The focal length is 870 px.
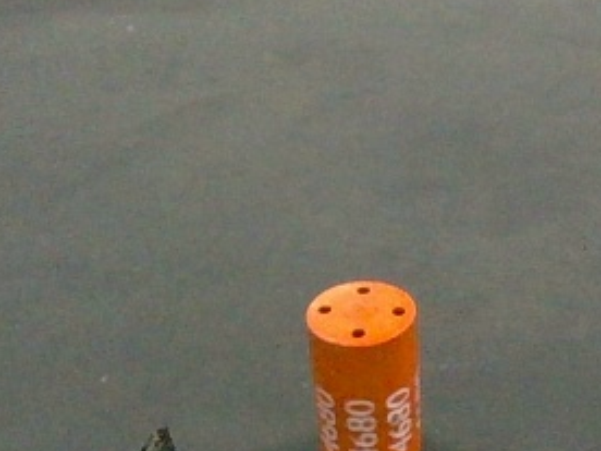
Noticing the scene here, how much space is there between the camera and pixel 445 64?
0.88 meters

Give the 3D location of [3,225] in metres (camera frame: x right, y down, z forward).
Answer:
(-0.197, 0.000, 0.630)

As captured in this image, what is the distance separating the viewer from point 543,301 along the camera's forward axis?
487 mm

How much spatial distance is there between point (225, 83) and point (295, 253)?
13.75 inches

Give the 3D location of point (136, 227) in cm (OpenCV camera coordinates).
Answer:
(-10.8, 0.2, 61.1)

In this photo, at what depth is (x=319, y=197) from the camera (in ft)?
2.08

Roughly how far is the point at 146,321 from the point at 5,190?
8.99 inches

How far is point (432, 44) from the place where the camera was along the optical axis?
94.1 cm

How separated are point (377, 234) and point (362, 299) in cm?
21.7

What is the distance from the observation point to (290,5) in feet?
3.60

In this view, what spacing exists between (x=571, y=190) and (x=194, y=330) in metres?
0.29

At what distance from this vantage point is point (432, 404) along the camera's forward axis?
41.7 centimetres

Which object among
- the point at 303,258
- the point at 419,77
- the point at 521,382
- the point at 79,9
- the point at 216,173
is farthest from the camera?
the point at 79,9

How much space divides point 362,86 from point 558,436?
1.686ft

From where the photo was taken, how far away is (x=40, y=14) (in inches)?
43.92

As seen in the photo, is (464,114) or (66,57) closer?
(464,114)

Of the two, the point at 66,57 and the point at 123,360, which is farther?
the point at 66,57

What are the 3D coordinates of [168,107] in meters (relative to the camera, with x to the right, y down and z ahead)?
(-0.115, -0.105, 0.814)

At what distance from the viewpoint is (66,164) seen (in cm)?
71.6

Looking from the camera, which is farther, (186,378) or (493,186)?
(493,186)

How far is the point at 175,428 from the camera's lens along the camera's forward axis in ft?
1.39

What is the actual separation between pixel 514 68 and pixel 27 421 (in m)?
0.60

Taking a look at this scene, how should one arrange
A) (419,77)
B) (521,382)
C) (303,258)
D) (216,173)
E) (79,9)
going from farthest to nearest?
(79,9) → (419,77) → (216,173) → (303,258) → (521,382)
